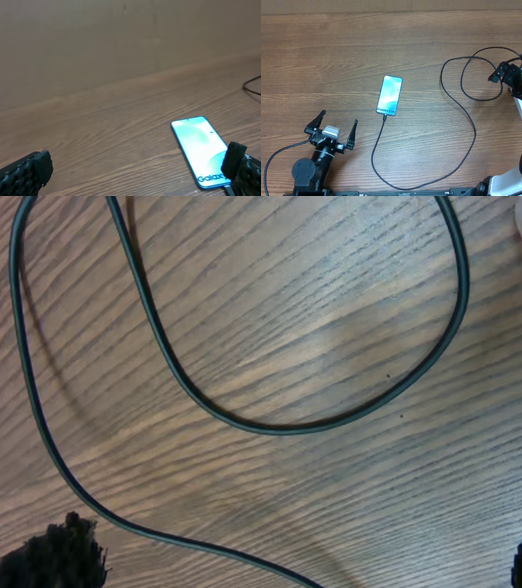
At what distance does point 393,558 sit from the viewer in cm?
22.7

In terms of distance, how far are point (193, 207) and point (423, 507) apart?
0.188 meters

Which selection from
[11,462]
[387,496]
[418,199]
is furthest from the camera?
[11,462]

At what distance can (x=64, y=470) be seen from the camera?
254 millimetres

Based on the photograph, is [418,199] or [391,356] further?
[391,356]

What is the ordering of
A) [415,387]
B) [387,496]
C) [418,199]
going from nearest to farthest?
[418,199]
[415,387]
[387,496]

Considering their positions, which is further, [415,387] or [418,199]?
[415,387]

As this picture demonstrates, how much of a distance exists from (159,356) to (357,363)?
0.111m

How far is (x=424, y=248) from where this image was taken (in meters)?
0.176

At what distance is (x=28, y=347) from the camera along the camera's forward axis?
282 mm

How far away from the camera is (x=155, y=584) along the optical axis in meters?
0.305

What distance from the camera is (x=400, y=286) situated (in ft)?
0.606

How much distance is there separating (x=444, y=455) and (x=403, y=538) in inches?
2.12

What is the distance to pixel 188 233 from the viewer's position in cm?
21.7

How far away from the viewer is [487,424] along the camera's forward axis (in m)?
0.187

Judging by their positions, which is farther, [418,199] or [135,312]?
[135,312]

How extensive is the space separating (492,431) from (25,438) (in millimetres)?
289

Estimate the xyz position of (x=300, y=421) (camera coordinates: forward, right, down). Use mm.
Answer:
(224, 21, 15)

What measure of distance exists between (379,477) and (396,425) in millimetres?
30

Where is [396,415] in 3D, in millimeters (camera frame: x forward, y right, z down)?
(203, 66, 11)

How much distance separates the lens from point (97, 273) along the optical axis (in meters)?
0.245

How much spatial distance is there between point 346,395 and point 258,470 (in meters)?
0.070

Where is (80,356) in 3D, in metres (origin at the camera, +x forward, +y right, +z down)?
(0.268, -0.105, -0.021)
